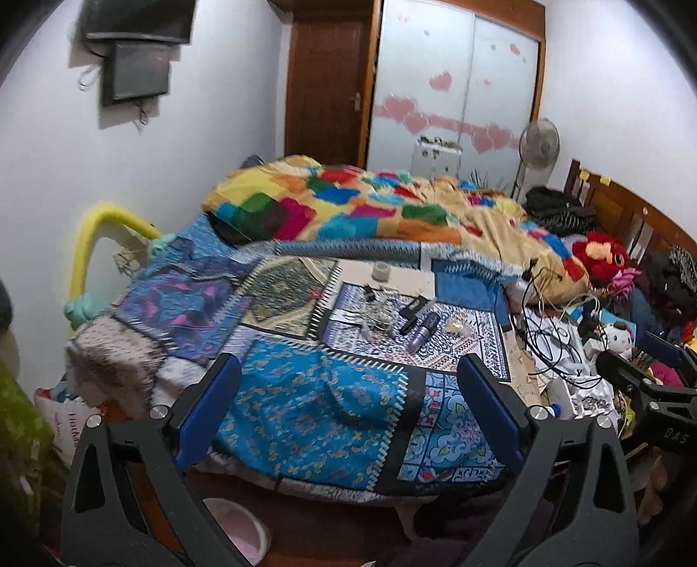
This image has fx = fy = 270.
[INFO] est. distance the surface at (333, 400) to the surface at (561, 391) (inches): 18.3
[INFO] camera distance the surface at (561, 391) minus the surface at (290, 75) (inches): -68.4
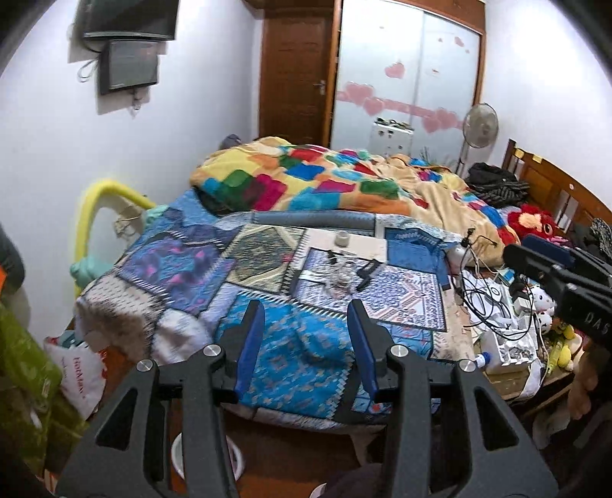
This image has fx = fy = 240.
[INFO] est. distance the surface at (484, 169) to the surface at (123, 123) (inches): 82.8
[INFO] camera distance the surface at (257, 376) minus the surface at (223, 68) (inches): -49.4
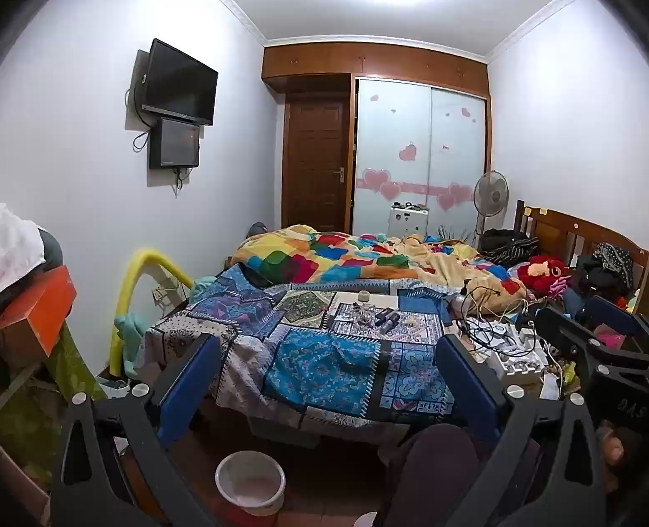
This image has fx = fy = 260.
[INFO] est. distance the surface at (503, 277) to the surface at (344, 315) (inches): 33.0
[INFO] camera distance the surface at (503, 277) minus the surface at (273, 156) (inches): -77.4
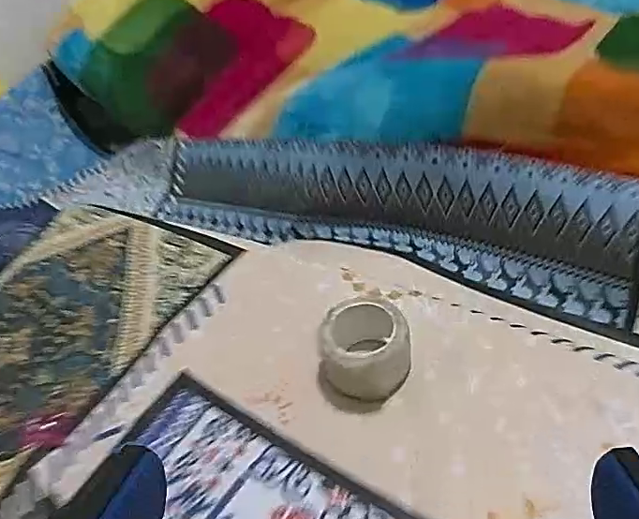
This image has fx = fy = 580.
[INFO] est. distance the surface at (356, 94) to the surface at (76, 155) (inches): 14.3
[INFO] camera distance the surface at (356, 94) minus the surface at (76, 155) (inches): -8.2
